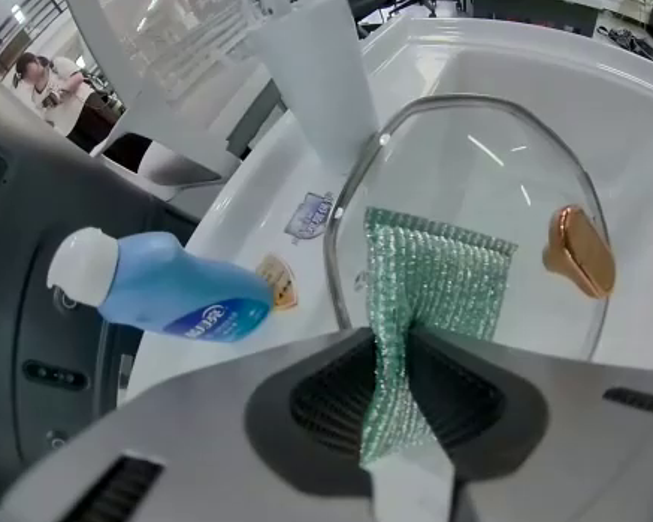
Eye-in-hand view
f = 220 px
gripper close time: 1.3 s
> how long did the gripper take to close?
1.3 s
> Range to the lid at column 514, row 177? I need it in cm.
The camera sees the lid at column 514, row 177 at a depth of 22.0cm.
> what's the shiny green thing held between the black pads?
a scrubbing cloth
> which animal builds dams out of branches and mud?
beaver
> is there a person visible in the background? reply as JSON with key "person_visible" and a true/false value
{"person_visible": true}
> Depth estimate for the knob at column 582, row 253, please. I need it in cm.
From the lens, the knob at column 582, row 253 is about 7.6cm away.
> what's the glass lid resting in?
a white sink basin
